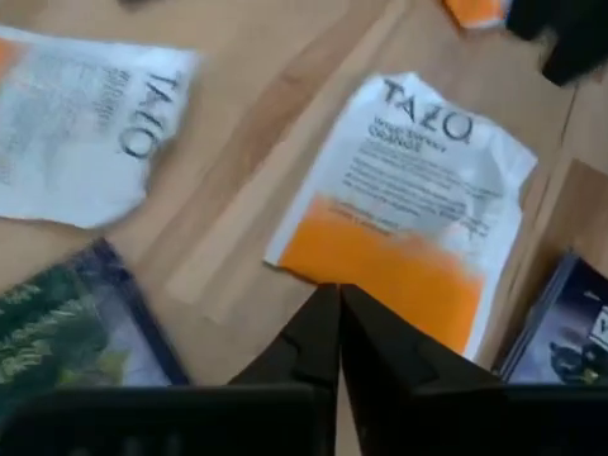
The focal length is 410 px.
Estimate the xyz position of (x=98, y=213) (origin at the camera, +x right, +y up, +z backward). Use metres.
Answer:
(-0.058, 0.004, -0.116)

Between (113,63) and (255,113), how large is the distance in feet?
0.163

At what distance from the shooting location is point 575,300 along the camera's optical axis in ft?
0.390

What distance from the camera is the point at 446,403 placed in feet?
0.148

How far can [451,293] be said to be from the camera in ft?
0.388

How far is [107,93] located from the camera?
13.1cm

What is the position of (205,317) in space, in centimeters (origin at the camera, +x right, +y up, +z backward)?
(-2.6, -2.4, -11.0)

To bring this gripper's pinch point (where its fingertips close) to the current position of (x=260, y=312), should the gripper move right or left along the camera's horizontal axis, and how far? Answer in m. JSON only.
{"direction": "left", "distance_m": 0.023}

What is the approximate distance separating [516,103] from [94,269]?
15.2 cm

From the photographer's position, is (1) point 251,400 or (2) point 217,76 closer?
(1) point 251,400

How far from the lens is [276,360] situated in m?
0.065

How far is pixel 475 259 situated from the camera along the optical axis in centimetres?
12.4

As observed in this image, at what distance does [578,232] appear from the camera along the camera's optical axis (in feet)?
0.433

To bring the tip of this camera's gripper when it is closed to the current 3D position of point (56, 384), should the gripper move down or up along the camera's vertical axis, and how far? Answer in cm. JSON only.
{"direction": "down", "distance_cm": 1.9}

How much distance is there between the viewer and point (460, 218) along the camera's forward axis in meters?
0.129

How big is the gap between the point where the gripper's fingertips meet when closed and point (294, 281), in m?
0.016

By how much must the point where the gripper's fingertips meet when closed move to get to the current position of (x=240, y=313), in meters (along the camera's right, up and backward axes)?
(-0.028, -0.004, -0.003)

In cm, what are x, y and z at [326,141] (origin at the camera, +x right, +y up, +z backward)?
(0.7, 2.9, -13.6)

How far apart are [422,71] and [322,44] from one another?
3.9 cm

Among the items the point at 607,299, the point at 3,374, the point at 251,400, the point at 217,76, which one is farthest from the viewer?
the point at 217,76

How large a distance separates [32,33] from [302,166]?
0.105 meters

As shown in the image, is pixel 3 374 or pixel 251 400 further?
pixel 3 374

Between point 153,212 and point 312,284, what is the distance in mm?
51

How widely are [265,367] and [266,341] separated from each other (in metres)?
0.048

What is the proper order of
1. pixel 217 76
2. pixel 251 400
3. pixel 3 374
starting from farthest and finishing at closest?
pixel 217 76, pixel 3 374, pixel 251 400

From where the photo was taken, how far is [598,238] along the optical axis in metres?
0.132

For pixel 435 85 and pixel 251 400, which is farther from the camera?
pixel 435 85
